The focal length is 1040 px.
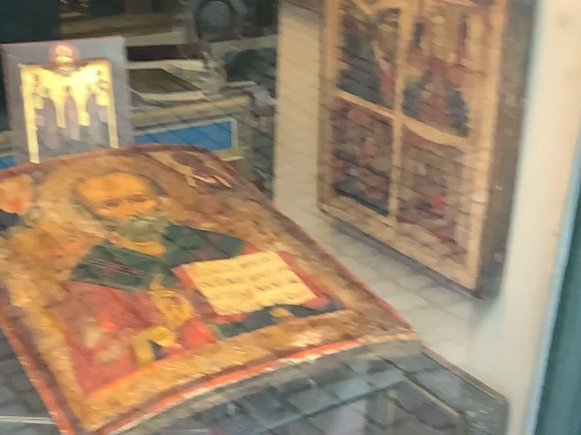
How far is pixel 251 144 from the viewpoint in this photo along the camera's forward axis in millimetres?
847

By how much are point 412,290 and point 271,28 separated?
636 mm

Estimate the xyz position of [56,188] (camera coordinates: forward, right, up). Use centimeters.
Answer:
(80, -18, 2)

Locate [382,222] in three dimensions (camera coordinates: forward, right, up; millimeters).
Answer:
(959, 83, -5)

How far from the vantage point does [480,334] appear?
1.22m

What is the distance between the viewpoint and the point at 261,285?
1054 mm

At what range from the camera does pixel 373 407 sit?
1051mm

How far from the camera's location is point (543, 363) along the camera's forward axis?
3.73 feet

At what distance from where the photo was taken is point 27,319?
77 cm

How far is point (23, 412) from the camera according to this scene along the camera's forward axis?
32.4 inches

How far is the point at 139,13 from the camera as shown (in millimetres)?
722

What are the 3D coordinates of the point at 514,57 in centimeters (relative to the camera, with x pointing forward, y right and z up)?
(110, 22, 16)

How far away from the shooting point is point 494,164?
3.71 feet
